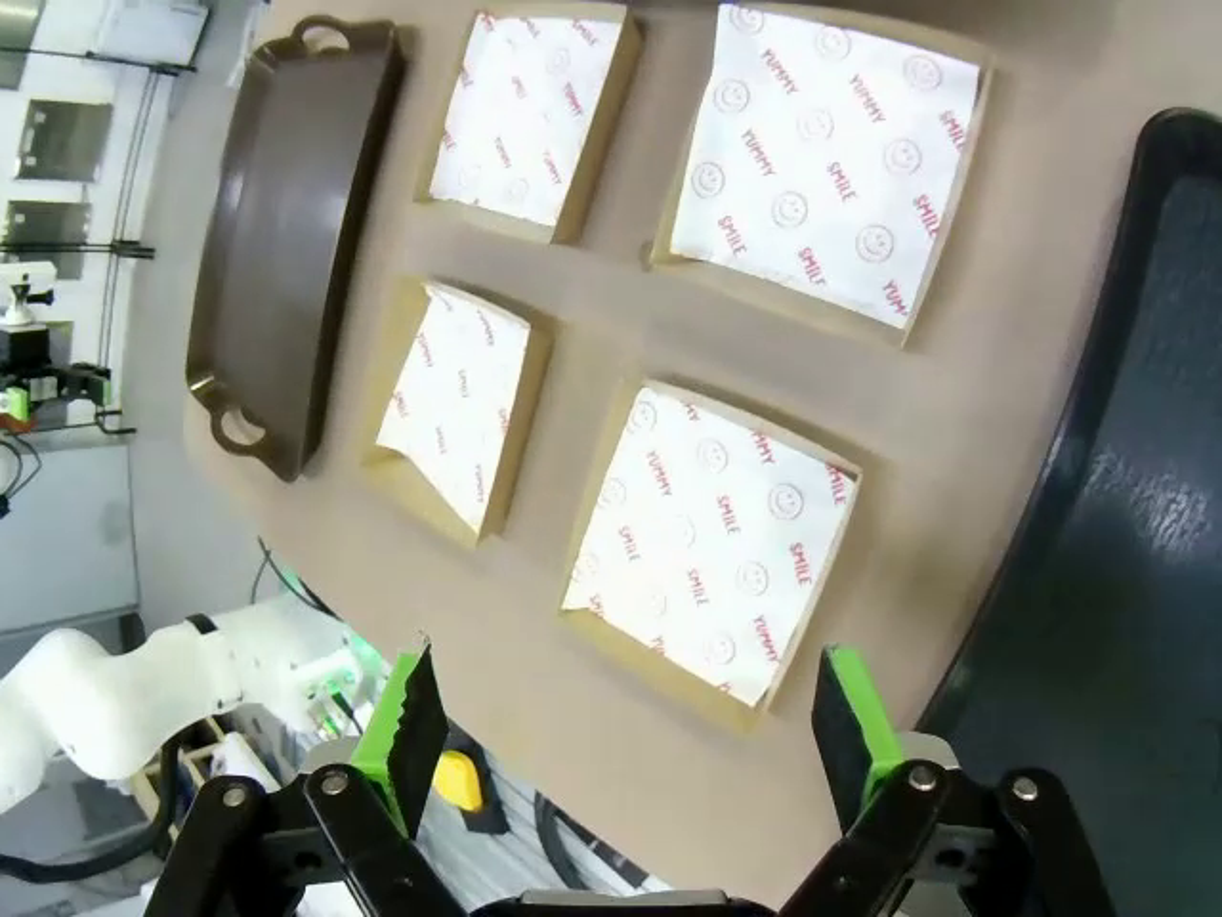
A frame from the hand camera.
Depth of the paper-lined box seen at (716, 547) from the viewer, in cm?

34.9 centimetres

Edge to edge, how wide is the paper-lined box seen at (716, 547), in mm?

129 millimetres

